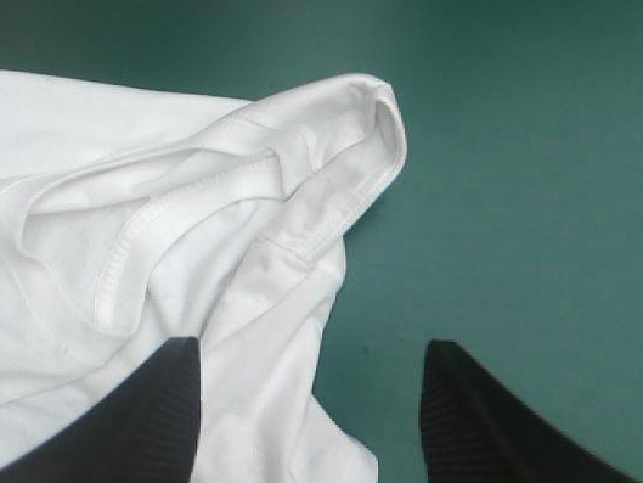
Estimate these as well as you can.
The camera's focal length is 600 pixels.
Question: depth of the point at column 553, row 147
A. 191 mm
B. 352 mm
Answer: B

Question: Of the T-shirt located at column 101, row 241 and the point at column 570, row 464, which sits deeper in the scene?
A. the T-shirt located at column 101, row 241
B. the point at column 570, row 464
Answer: A

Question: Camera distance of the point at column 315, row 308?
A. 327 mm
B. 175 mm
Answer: A

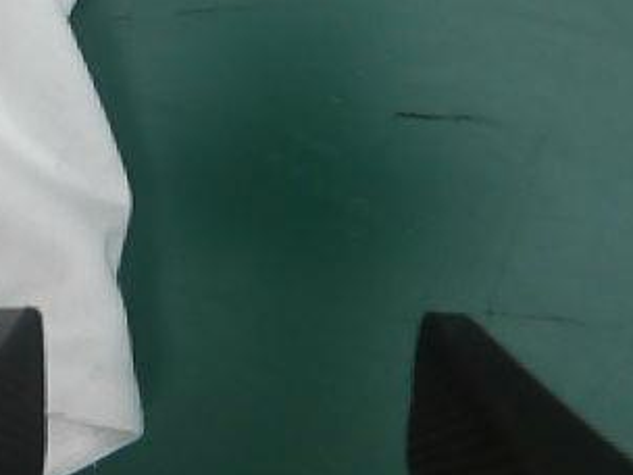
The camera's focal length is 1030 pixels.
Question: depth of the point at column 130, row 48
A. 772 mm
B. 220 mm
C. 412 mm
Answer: B

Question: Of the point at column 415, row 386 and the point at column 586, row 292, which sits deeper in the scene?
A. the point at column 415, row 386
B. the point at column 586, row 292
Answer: B

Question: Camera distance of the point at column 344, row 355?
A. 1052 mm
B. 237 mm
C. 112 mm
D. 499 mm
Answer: B

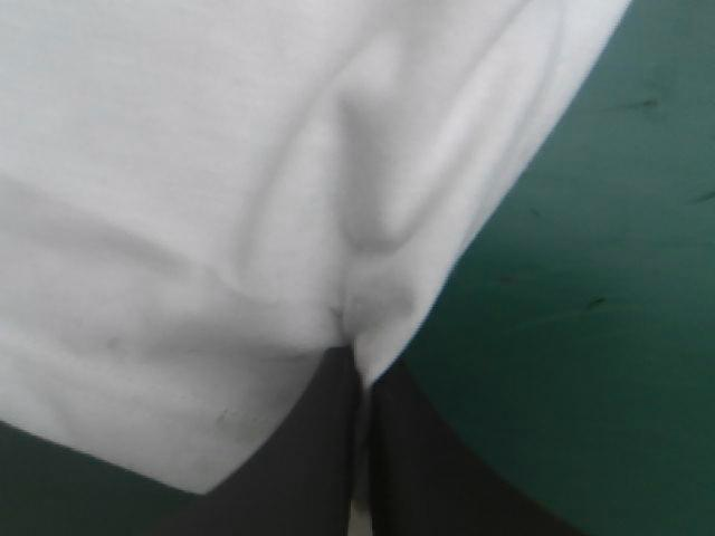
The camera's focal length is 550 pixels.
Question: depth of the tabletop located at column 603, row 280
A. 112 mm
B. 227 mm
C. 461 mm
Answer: A

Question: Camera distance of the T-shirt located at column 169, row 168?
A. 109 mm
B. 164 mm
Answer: A

